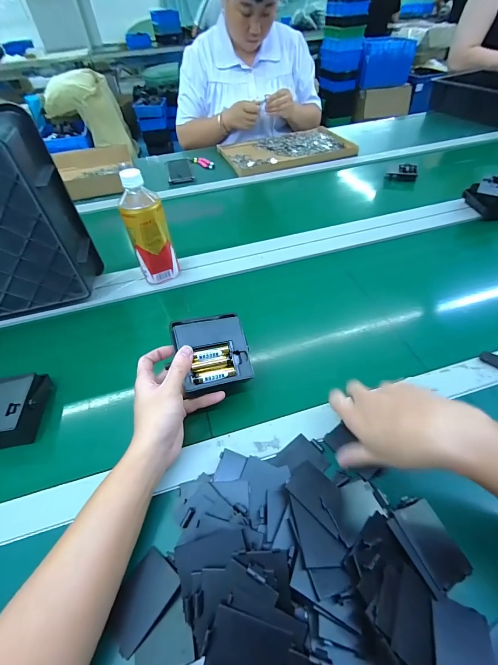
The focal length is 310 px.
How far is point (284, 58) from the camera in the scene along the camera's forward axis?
1062 mm

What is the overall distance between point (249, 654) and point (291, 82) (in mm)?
1426

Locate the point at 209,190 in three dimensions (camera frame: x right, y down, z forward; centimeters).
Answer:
(-11.1, -39.7, 86.4)

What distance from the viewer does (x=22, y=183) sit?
1.274ft

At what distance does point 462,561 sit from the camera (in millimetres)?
273

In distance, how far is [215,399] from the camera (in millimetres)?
376

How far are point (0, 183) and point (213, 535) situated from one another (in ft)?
1.55

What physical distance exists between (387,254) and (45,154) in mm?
650

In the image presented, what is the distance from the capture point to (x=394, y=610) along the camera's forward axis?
0.24 metres

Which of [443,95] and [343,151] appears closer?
[343,151]

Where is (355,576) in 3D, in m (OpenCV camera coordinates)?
(0.086, 0.197, 0.249)

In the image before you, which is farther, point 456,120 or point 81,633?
point 456,120

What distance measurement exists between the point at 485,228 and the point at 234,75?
93.5 cm

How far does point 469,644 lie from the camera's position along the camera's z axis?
237 millimetres

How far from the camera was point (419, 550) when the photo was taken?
27.4 centimetres

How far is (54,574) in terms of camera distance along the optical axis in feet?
0.76

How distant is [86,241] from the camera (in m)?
0.53

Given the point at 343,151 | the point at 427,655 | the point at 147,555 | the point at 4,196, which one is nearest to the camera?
the point at 427,655

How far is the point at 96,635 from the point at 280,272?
1.778ft

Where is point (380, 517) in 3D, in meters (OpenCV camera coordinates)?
(0.122, 0.171, 0.286)

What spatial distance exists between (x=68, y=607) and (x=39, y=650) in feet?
0.08

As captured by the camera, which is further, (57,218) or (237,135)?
(237,135)

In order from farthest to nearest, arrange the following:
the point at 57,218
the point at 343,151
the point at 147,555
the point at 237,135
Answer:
the point at 237,135 → the point at 343,151 → the point at 57,218 → the point at 147,555
